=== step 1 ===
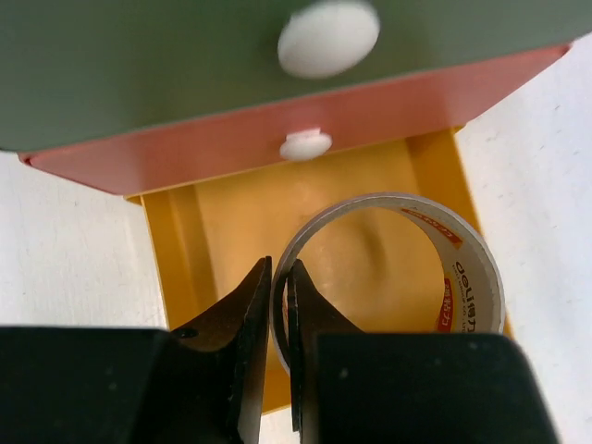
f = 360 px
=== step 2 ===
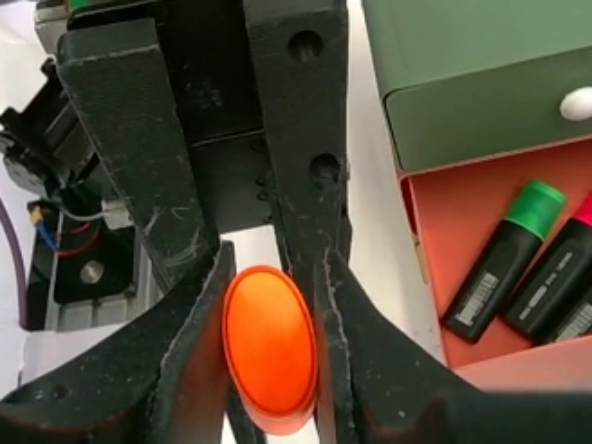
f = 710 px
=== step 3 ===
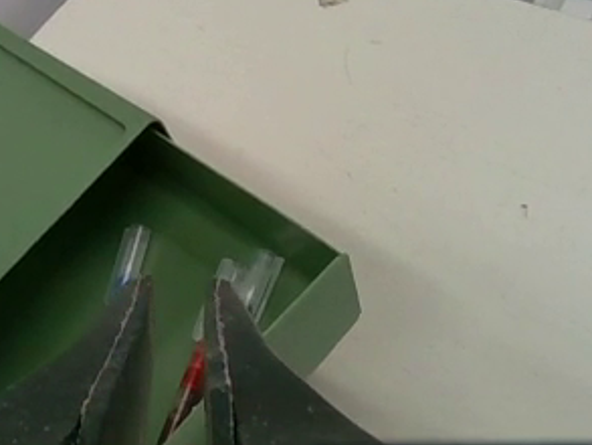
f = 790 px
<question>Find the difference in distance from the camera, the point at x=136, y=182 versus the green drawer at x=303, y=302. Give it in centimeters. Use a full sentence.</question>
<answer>The distance from the camera to the point at x=136, y=182 exceeds that to the green drawer at x=303, y=302 by 10.4 cm.</answer>
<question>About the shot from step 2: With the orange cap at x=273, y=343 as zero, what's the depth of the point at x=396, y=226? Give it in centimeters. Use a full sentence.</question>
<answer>The point at x=396, y=226 sits deeper in the scene than the orange cap at x=273, y=343, by 42.0 cm.</answer>
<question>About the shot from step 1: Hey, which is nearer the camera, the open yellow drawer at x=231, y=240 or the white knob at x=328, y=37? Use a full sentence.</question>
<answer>Between the open yellow drawer at x=231, y=240 and the white knob at x=328, y=37, the one more in the foreground is the white knob.</answer>
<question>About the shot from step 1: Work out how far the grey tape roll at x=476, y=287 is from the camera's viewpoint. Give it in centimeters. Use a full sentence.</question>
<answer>The grey tape roll at x=476, y=287 sits 13.7 cm from the camera.</answer>
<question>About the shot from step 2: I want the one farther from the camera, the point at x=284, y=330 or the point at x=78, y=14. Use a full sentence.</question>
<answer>Looking at the point at x=284, y=330 and the point at x=78, y=14, the one further back is the point at x=78, y=14.</answer>
